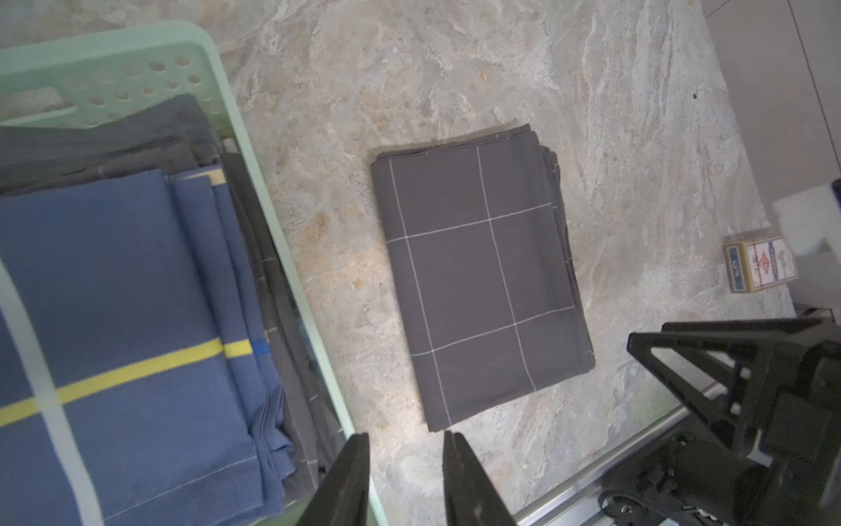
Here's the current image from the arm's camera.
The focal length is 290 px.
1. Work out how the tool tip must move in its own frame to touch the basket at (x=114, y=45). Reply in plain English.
16.5 centimeters left, 11.9 centimeters up and 13.5 centimeters forward, relative to the hand.
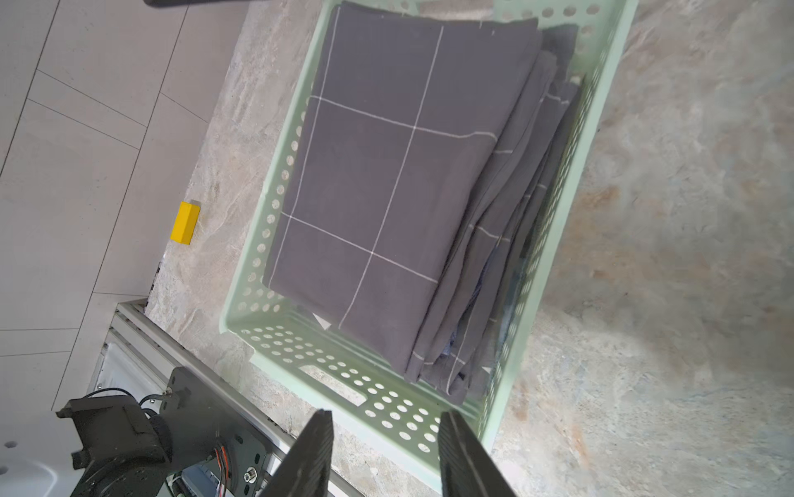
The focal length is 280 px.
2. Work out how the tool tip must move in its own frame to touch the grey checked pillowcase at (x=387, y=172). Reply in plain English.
0.3 centimeters left, 4.5 centimeters up and 16.0 centimeters forward, relative to the hand.
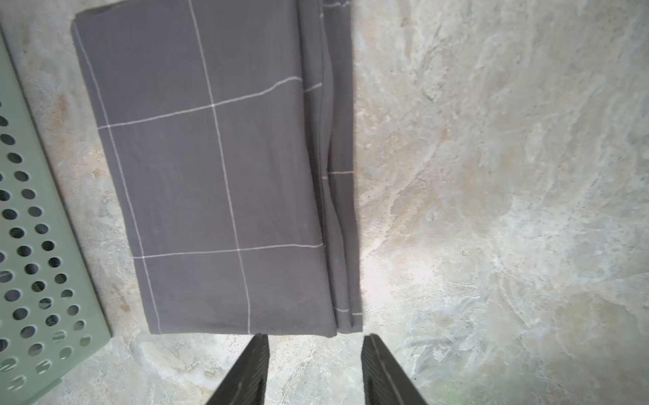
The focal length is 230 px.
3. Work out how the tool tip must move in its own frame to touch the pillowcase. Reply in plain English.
8.0 centimeters left, 3.0 centimeters up and 10.7 centimeters forward, relative to the hand.
